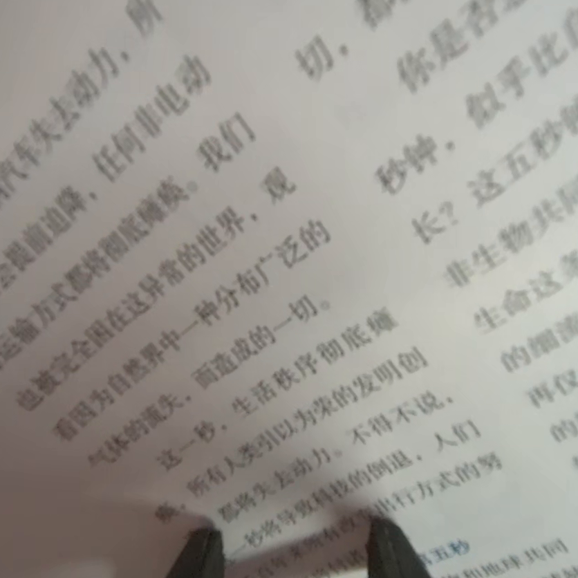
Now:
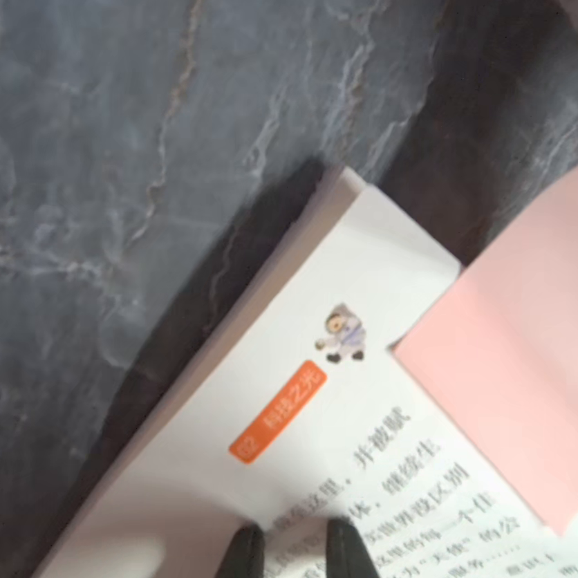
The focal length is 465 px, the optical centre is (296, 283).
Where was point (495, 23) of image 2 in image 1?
out of view
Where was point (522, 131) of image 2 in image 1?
out of view
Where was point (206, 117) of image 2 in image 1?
out of view
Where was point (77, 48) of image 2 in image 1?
out of view
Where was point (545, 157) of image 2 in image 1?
out of view
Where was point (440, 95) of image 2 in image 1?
out of view
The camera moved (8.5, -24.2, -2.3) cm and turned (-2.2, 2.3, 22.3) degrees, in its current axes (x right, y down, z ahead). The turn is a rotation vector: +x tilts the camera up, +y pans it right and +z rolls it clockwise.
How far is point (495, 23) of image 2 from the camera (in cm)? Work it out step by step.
Same point in image 1: out of view, so can't triangulate
Estimated depth ≈ 10.3 cm
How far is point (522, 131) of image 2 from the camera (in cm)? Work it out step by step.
Same point in image 1: out of view, so can't triangulate
Estimated depth ≈ 11.0 cm
